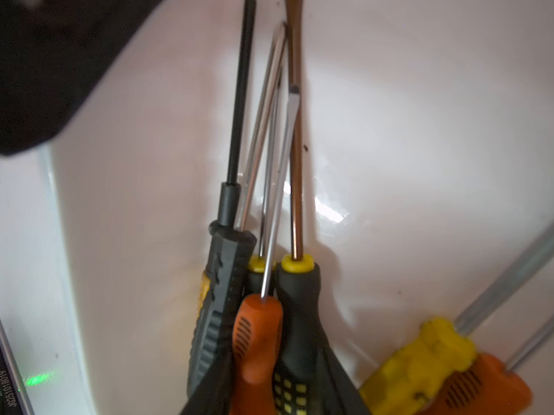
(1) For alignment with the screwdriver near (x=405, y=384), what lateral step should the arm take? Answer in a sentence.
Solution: The lateral offset of the screwdriver near (x=405, y=384) from the gripper fingertips is 1.8in to the right.
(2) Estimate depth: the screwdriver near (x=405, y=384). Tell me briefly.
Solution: The scene depth at the screwdriver near (x=405, y=384) is 3.6in.
